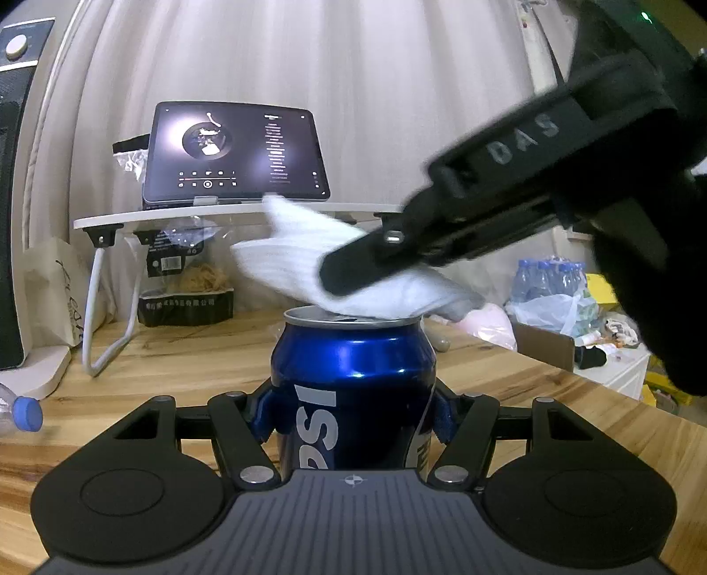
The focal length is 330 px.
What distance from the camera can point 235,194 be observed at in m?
0.370

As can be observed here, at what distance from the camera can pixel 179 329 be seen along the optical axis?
0.589 meters

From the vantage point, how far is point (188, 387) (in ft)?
1.140

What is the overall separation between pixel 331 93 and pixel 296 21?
0.806 ft

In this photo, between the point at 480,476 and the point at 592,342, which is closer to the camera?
the point at 480,476

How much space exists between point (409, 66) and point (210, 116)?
632mm

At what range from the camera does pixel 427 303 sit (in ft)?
0.418

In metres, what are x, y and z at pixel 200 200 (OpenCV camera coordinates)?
(-0.178, -0.115, 0.344)

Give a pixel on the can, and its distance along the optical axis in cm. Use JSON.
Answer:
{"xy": [354, 376], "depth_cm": 10.2}

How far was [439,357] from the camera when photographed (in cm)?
45.1

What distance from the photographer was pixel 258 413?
102 millimetres

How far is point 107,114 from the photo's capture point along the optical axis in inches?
20.11

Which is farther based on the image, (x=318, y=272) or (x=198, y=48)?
(x=198, y=48)

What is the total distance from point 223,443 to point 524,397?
33.4 cm

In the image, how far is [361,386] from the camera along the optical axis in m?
0.101

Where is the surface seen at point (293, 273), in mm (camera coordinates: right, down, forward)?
(-26, -11, 144)

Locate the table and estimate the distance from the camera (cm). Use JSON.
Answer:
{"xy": [186, 354], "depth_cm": 45.8}

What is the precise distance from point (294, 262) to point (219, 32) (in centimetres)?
81.9

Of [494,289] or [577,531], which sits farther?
[494,289]
